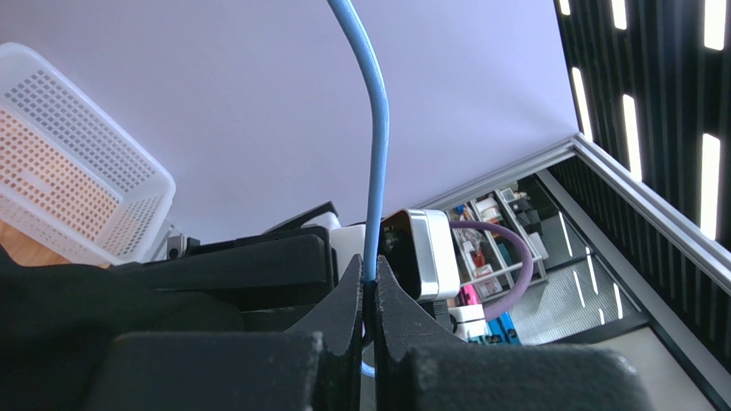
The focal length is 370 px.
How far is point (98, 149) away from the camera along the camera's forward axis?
29.21 inches

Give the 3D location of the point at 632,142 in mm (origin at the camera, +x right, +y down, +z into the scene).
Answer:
(2166, -507, 2960)

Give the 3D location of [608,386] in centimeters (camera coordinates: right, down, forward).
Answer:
(2.0, 1.5, 3.0)

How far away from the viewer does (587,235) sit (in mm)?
4158

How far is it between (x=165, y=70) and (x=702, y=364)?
4170mm

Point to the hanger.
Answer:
[375,154]

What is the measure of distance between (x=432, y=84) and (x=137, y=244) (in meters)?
0.628

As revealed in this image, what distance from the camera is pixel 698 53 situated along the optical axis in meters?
2.019

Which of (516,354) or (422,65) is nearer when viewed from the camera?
(516,354)

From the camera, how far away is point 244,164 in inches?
31.45

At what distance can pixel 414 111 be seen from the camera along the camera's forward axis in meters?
0.749

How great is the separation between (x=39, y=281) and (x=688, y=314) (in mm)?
4378

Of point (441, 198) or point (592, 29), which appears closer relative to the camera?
point (441, 198)

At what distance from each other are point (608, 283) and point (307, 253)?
469.6 centimetres

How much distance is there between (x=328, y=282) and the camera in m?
0.173

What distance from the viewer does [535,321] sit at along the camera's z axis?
411.7 centimetres

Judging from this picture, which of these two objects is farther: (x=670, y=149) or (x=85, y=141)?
(x=670, y=149)

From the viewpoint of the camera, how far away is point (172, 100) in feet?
2.343
